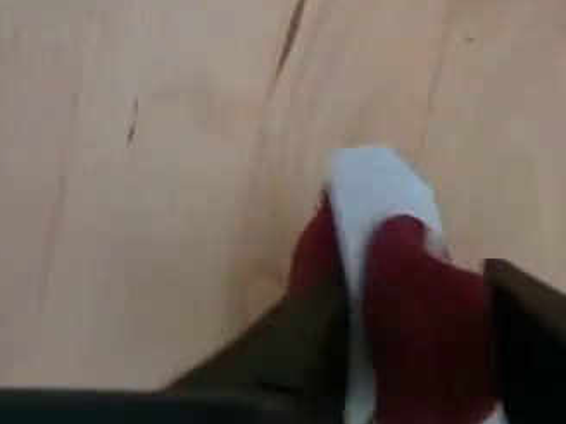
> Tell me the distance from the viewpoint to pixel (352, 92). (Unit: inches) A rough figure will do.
I'd say 6 in.
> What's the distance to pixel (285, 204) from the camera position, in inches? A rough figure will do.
Around 6 in.
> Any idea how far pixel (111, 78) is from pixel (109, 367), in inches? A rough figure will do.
Just about 3 in.
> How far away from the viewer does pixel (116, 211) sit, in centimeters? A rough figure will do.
15 cm from the camera.
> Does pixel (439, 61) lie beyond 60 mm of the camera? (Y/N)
Y
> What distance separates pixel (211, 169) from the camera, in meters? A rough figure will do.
That's 0.15 m.
